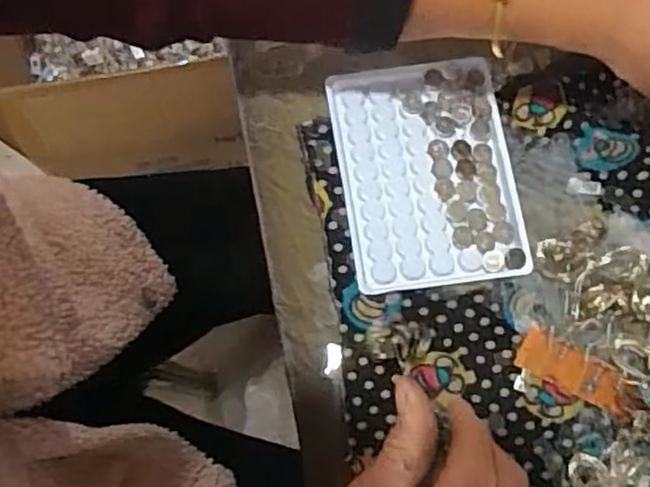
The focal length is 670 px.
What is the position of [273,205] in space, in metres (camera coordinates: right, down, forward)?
(-0.029, -0.022, 0.380)

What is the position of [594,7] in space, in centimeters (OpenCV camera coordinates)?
(12.0, -10.6, 30.0)

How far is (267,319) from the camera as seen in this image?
101.2cm

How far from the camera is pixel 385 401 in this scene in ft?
1.124

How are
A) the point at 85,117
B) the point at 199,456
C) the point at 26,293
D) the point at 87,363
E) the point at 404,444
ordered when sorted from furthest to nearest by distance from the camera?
the point at 85,117
the point at 199,456
the point at 87,363
the point at 26,293
the point at 404,444

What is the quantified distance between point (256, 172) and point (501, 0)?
0.529 ft

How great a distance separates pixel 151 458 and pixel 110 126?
52.9 cm

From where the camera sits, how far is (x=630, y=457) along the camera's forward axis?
331 millimetres

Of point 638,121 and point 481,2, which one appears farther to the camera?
point 638,121

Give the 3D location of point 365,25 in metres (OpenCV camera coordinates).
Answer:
(0.020, -0.107, 0.330)

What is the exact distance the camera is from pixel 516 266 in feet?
1.180

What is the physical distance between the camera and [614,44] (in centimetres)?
31.0

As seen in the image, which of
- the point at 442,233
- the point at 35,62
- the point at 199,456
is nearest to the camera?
the point at 442,233

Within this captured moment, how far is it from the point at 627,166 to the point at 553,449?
15.7 cm

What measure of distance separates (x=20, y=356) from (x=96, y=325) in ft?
0.521

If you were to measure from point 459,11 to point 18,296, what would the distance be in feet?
0.804

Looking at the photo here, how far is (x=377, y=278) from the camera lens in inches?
14.23

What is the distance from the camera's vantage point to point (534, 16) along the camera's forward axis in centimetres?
30.7

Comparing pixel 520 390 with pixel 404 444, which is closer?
pixel 404 444

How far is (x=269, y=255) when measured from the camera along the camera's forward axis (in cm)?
37.4

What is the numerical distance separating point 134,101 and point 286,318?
587 millimetres

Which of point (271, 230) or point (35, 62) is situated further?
point (35, 62)

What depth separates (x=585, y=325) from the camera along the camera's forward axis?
1.154 feet
